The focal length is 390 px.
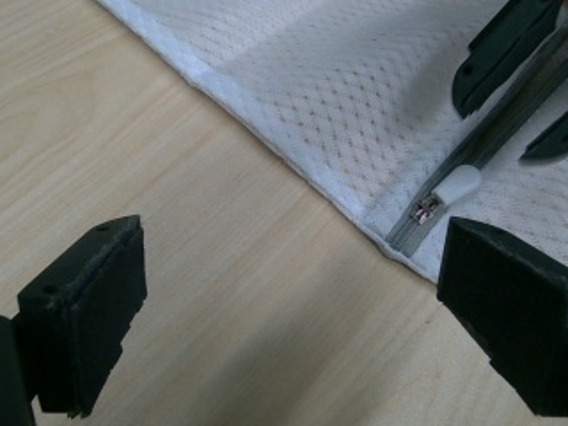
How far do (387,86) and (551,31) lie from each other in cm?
5.8

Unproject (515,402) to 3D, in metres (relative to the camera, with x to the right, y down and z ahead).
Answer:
(0.079, 0.064, 0.135)

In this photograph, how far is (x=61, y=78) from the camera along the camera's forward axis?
0.17 metres

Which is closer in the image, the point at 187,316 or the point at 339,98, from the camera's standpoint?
the point at 187,316

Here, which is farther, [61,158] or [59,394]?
[61,158]

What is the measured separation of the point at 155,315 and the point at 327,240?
0.228 feet

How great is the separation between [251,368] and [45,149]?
0.12m

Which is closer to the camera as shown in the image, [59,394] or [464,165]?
[59,394]

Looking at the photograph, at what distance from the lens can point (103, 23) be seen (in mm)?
183

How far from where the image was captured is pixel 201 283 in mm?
139

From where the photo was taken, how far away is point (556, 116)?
0.589 feet

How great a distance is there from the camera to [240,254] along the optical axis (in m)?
0.14

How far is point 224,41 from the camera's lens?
0.18 meters

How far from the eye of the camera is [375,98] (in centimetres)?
17.1

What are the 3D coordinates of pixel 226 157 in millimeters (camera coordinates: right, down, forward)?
(-24, -24, 161)

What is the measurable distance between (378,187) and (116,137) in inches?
4.42

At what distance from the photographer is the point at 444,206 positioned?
154 millimetres

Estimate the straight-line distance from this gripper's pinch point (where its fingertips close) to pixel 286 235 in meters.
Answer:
0.04

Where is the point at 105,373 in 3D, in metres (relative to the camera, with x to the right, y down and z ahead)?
(-0.035, 0.032, 0.074)

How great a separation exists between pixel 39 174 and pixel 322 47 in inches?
5.43

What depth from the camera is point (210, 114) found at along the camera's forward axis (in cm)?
16.9

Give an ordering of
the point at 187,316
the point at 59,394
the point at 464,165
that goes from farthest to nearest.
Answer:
1. the point at 464,165
2. the point at 187,316
3. the point at 59,394

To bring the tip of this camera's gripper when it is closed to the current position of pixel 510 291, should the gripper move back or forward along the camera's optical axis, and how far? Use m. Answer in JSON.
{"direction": "back", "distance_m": 0.035}

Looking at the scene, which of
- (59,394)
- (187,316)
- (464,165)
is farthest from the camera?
(464,165)

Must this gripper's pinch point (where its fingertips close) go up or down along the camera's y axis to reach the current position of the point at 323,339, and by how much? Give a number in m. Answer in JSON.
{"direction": "down", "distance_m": 0.037}

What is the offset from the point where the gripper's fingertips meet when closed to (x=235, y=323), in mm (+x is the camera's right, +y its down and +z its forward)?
(-20, 32, 21)

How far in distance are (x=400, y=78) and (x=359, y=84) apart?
0.02m
